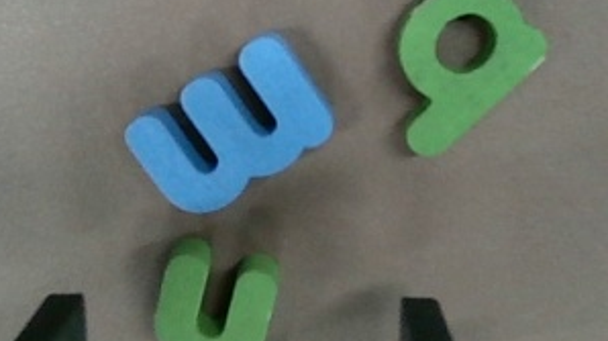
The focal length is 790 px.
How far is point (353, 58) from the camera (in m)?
0.16
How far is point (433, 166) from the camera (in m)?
0.16
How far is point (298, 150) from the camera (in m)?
0.15
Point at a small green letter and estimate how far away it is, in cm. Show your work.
Pixel: (458, 94)
Edge pixels: (408, 18), (492, 107)
Apparent size = √((492 − 408)² + (107 − 18)²) = 122 px
Actual size ≈ 2.3 cm
Depth = focal length × actual size ÷ apparent size = 790 × 2.3 ÷ 122 = 14.9 cm
